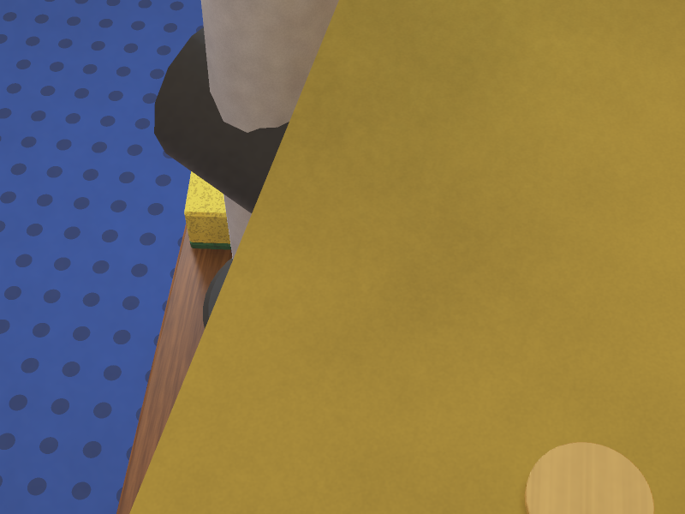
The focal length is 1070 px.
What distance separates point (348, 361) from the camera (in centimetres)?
22.0

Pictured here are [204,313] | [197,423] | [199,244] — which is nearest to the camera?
[197,423]

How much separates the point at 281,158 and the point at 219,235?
1.529 ft

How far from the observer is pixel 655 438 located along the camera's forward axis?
0.687 ft

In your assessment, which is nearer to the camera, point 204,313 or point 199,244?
point 204,313

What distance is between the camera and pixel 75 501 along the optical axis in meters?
1.301

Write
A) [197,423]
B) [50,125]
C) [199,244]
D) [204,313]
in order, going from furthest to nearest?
[50,125] > [199,244] > [204,313] > [197,423]

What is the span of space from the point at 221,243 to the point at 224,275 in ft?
0.183

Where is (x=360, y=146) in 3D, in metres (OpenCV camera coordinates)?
(0.004, -0.026, 0.255)

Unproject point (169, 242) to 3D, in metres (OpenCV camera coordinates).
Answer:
(-0.250, -0.022, 1.536)

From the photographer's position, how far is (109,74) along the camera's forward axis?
68.50 inches

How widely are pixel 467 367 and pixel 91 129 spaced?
1.523 meters

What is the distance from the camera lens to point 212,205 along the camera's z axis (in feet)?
2.300

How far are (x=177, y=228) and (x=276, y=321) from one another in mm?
1346

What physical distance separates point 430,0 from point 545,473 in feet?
0.456

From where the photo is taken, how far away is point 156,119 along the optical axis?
0.524 m

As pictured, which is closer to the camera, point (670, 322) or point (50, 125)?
point (670, 322)

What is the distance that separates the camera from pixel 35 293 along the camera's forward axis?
4.867 ft

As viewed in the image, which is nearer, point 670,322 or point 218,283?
point 670,322

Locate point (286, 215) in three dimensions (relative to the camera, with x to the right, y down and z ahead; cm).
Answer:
(-1.3, -0.9, 24.3)

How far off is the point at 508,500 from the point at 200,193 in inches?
20.80

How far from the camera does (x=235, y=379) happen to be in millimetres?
217

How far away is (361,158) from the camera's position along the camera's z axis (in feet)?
0.830
